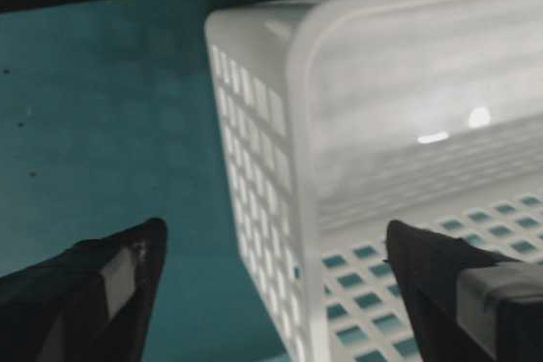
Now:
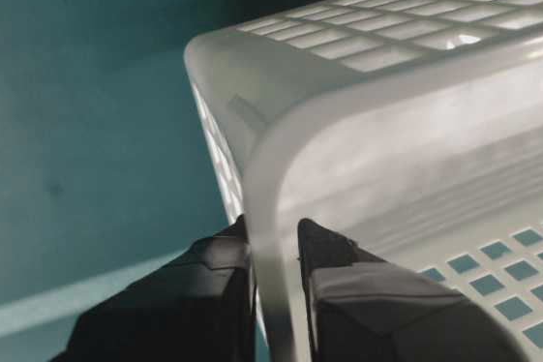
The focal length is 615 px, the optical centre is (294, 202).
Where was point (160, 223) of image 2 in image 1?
[212, 349]
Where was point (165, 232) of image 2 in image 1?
[214, 356]
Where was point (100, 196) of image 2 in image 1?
[170, 329]
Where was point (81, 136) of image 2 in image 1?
[164, 285]
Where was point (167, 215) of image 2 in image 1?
[218, 343]
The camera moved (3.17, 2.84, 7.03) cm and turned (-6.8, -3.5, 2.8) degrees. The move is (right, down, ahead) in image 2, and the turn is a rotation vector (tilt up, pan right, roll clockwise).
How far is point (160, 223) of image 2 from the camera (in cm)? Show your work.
Same point in image 1: (212, 349)
Lens distortion: small
Corrected for the turn = (212, 349) rotated by (6.8, 3.5, -2.8) degrees = (257, 276)
Parallax in x = 257 - 160 = 97 px
Pixels from centre = 257 - 294 = -37 px
Depth = (focal length * move right - pixels from centre * move ahead) / parallax = (615 * 3.17 - (-37) * 7.03) / 97 = (1949.55 - (-260.11)) / 97 = 2209.66 / 97 = 22.8 cm
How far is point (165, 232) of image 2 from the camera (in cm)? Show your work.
Same point in image 1: (214, 356)
Lens distortion: small
Corrected for the turn = (214, 356) rotated by (6.8, 3.5, -2.8) degrees = (259, 282)
Parallax in x = 259 - 165 = 94 px
Pixels from centre = 259 - 294 = -35 px
Depth = (focal length * move right - pixels from centre * move ahead) / parallax = (615 * 3.17 - (-35) * 7.03) / 94 = (1949.55 - (-246.05)) / 94 = 2195.6 / 94 = 23.4 cm
